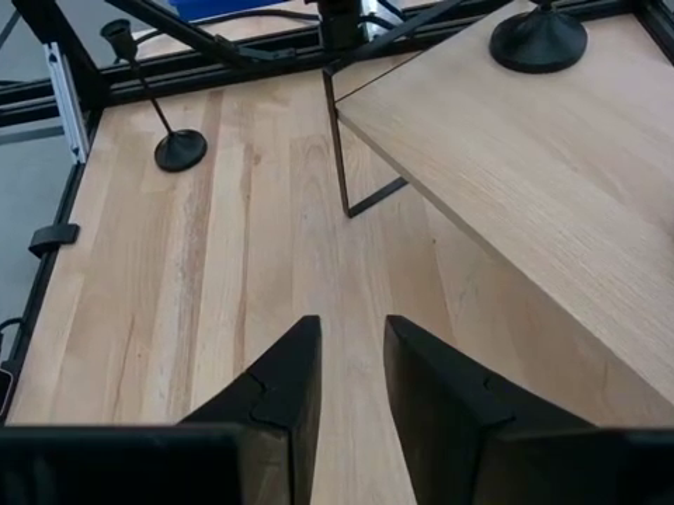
range to the spot at pixel column 238, row 243: 479 mm
straight-line distance the spot at pixel column 238, row 317 to the spot at pixel column 230, row 218: 124 mm
depth to the spot at pixel column 506, row 73: 351 mm
sensor-to-spot at pixel column 230, row 218 distance: 500 mm
